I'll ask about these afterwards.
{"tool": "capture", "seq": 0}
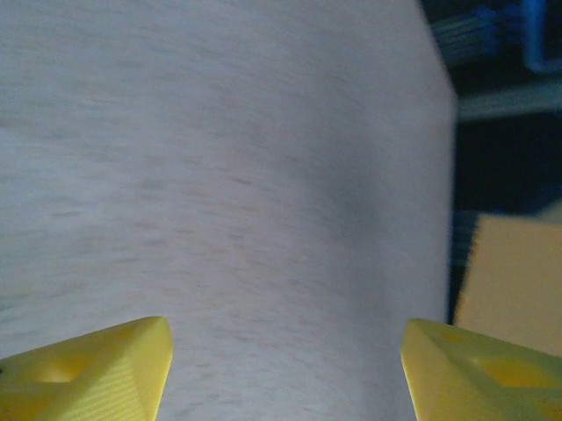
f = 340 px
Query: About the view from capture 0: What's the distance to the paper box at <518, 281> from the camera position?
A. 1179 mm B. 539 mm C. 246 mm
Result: C
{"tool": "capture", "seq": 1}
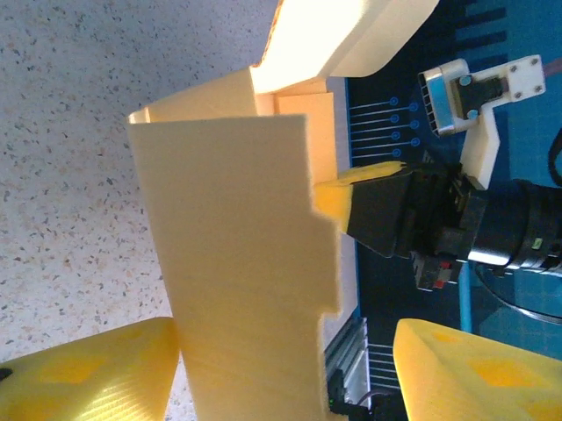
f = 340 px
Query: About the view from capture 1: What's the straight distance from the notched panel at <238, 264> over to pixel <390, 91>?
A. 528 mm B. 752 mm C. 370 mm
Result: B
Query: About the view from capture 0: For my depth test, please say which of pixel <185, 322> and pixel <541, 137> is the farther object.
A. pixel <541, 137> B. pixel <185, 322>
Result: A
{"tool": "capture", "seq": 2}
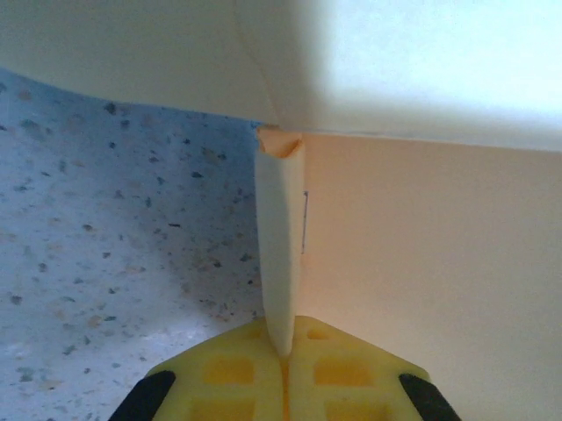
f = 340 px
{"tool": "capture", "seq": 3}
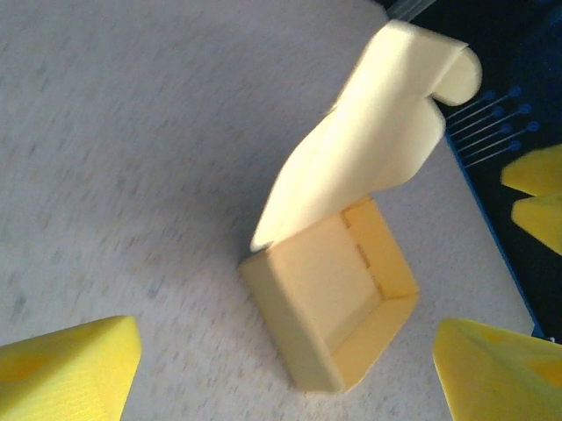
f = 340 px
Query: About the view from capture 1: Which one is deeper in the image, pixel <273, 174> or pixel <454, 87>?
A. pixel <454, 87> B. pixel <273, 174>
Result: A
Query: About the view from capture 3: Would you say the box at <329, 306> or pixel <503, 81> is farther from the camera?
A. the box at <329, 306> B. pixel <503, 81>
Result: B
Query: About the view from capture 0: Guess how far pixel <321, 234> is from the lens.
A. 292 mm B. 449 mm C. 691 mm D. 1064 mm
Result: A
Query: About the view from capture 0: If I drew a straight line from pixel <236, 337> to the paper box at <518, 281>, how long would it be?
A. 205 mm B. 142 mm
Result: A
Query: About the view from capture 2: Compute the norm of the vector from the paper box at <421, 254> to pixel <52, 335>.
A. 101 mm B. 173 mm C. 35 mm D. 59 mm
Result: A
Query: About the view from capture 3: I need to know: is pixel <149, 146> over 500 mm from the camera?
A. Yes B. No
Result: B
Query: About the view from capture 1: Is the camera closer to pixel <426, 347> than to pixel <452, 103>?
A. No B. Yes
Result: B
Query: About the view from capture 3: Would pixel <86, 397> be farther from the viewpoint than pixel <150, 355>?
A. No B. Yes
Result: A
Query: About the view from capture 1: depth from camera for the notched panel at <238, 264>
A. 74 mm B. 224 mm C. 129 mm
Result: A
